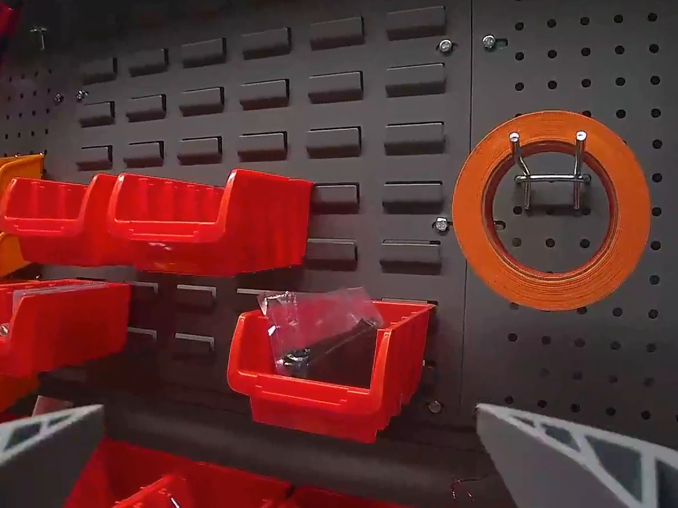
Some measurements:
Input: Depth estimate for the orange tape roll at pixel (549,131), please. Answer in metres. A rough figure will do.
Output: 0.32 metres
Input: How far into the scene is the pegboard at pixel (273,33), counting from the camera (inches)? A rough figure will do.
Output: 21 inches
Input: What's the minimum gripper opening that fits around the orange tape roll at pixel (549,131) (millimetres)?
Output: 111 millimetres
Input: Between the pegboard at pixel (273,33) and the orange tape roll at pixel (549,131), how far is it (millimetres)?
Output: 306 millimetres
